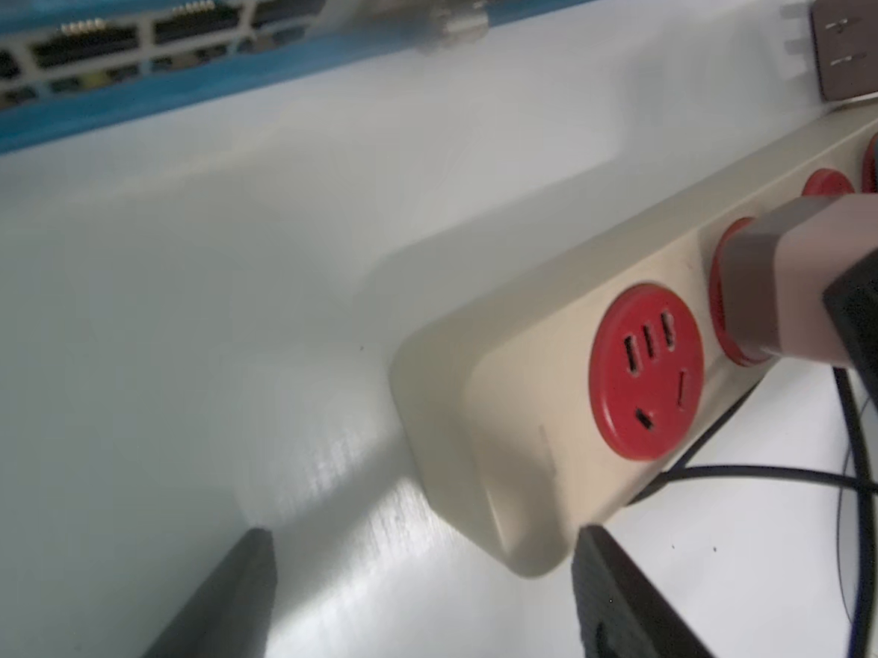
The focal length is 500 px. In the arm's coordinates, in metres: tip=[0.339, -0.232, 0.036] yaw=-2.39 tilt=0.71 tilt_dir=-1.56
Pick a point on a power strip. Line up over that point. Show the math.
Power strip: pixel (489, 407)
Where the gripper would land: (378, 506)
Offset right in the image ≈ 0.010 m
Offset up in the image ≈ 0.025 m
Image right, in the arm's axes = (cos(yaw), sin(yaw)) = (cos(-2.39), sin(-2.39)) = (-0.731, -0.683)
Image up, in the arm's axes = (-sin(yaw), cos(yaw)) = (0.683, -0.731)
Move = offset right · image right + offset up · image up = 0.010 · (-0.731, -0.683) + 0.025 · (0.683, -0.731) = (0.010, -0.025) m
Target = tip + move = (0.339, -0.232) + (0.010, -0.025) = (0.349, -0.257) m
Length of the move = √(0.010² + (-0.025)²) = 0.027 m
Lined up already (within 0.02 m)? 0.027 ≥ 0.02, so no
